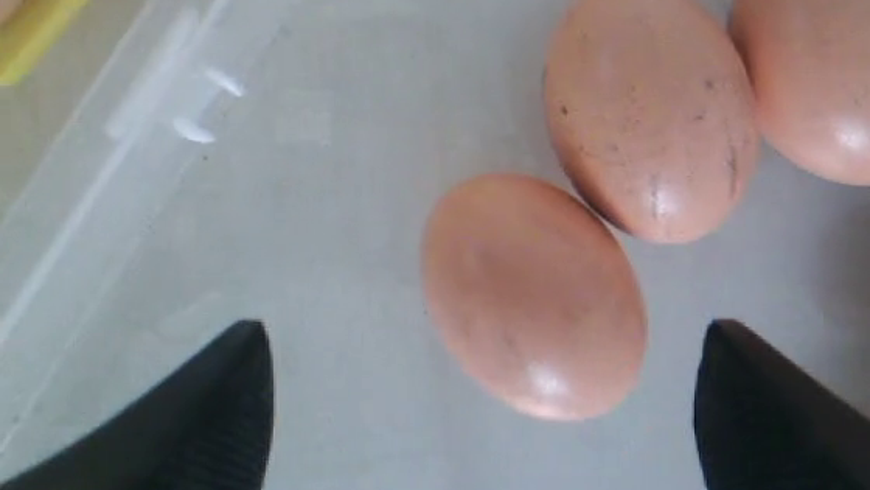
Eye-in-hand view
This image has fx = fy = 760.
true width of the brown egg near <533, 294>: 4 centimetres.
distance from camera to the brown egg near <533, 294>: 15 centimetres.
